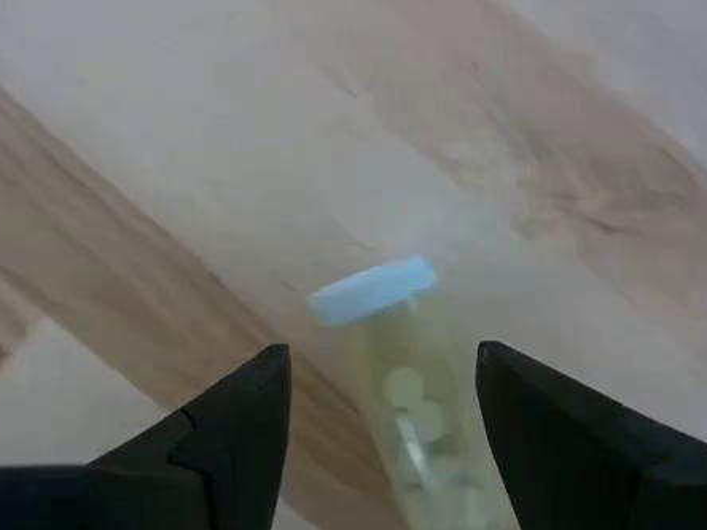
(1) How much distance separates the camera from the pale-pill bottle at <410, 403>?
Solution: 127 millimetres.
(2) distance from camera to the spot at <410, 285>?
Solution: 129 millimetres.
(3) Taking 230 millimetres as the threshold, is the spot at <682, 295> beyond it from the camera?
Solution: No.
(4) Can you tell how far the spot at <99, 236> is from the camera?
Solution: 124 millimetres.
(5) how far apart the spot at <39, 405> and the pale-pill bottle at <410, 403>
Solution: 91 millimetres.
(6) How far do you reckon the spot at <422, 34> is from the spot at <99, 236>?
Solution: 95 millimetres.
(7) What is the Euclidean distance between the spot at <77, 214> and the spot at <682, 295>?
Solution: 153 millimetres.
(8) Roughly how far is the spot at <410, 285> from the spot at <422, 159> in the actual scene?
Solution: 32 millimetres.
